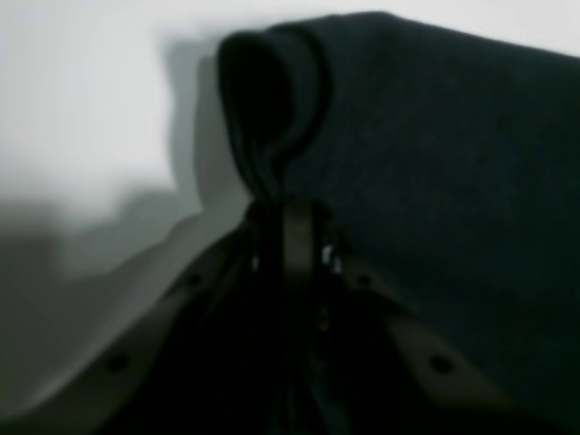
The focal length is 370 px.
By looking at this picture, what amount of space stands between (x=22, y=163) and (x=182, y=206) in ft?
0.157

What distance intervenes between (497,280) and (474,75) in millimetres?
78

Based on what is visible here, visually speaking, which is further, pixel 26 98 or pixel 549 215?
pixel 549 215

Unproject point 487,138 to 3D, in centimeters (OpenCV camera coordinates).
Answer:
(7.1, -2.8, 13.5)

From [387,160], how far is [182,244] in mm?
75

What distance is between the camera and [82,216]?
0.375 ft

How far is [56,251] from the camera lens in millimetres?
116

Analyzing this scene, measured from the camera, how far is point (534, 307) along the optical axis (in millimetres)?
152

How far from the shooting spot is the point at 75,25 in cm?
10.4

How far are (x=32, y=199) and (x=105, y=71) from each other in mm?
45

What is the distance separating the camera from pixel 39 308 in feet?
0.388

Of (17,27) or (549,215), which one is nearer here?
(17,27)

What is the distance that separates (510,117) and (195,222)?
11.8 cm

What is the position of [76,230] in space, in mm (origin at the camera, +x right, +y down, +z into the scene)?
(-67, 4, 115)

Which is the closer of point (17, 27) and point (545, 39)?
point (17, 27)

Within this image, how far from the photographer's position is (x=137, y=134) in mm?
113

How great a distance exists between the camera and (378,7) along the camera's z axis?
0.125 metres

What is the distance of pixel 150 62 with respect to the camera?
110mm

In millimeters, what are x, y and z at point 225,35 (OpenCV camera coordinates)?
(-20, -56, 115)

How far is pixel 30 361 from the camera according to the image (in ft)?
0.395

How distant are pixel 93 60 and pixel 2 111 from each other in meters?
0.030
